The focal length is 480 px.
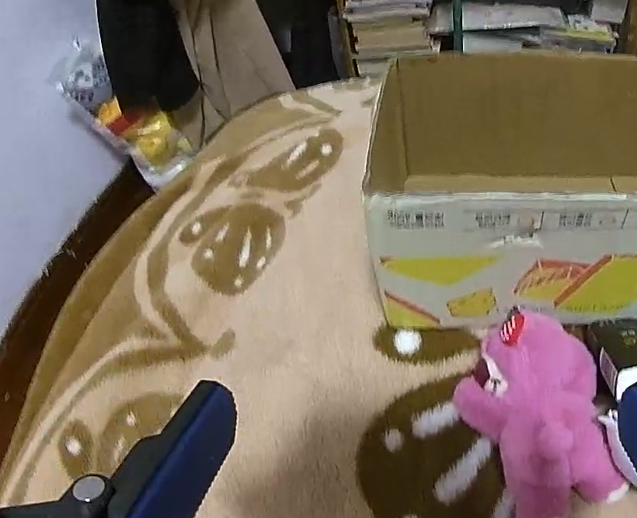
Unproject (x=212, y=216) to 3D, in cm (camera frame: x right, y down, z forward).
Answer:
(-9.8, -3.8, 43.0)

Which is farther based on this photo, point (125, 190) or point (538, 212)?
point (125, 190)

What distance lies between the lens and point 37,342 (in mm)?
1003

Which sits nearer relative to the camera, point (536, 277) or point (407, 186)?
point (536, 277)

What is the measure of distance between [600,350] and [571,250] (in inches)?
2.53

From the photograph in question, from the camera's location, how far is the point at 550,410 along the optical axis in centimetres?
19.8

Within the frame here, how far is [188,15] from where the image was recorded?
3.028 ft

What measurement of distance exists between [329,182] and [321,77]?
33.14 inches

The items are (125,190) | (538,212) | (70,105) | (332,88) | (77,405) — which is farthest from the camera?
(125,190)

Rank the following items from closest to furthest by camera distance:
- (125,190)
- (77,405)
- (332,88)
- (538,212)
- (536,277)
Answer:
(538,212) → (536,277) → (77,405) → (332,88) → (125,190)

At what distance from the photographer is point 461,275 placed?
23.9cm

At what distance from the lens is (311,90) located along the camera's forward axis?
1.912 feet

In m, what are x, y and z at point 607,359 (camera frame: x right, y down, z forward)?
(0.147, 0.054, 0.212)

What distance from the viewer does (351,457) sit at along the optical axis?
0.247 metres

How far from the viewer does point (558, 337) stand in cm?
21.9

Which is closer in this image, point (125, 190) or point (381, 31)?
point (381, 31)

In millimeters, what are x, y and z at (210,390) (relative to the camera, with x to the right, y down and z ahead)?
(-26, 30, 107)

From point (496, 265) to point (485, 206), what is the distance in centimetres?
4.3

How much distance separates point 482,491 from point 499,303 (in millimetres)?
106

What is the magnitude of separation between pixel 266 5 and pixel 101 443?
3.336ft

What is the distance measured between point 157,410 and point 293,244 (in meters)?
0.161

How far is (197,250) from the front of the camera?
402 millimetres

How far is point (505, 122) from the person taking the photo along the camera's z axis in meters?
0.316
